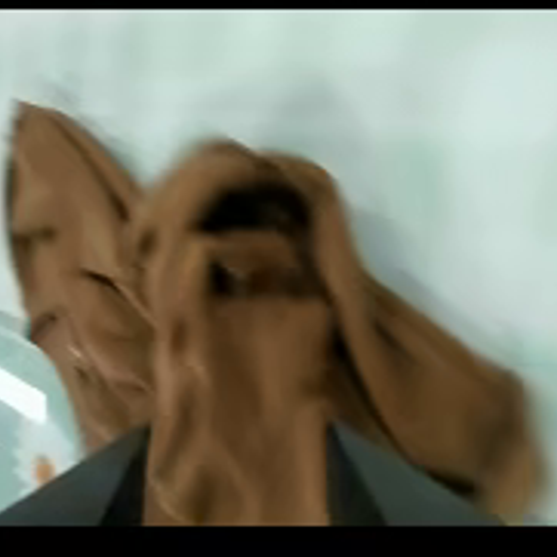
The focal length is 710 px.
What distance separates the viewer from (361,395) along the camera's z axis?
0.298 metres

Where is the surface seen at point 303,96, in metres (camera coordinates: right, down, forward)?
(0.012, -0.089, 0.352)

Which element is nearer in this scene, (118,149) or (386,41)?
(386,41)

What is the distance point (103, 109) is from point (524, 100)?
299 millimetres

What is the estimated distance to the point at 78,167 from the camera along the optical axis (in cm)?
43.3

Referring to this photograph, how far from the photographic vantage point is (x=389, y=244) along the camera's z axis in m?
0.321

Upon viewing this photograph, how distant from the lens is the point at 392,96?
31.5 centimetres

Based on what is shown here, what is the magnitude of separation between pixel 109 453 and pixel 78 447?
0.406 meters

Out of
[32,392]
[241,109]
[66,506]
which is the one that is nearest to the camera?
[66,506]

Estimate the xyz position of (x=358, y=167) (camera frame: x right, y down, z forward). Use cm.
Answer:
(3.7, -5.1, 33.1)

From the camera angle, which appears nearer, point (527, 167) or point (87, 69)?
point (527, 167)

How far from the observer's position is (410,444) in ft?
0.947

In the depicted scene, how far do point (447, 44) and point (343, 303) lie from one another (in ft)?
0.369

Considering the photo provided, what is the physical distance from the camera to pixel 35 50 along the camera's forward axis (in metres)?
0.542

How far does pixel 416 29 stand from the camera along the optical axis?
30.4cm

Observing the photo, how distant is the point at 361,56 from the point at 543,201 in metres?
0.108

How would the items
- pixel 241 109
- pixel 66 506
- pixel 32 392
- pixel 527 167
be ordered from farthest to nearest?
pixel 32 392 → pixel 241 109 → pixel 527 167 → pixel 66 506

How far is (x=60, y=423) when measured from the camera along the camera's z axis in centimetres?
56.3

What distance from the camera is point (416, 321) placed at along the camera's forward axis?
1.002 feet

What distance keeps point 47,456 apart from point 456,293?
1.374ft

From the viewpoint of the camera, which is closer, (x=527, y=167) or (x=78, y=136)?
(x=527, y=167)

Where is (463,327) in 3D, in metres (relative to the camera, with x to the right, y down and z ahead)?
(0.077, 0.021, 0.299)

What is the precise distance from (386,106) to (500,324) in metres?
0.107
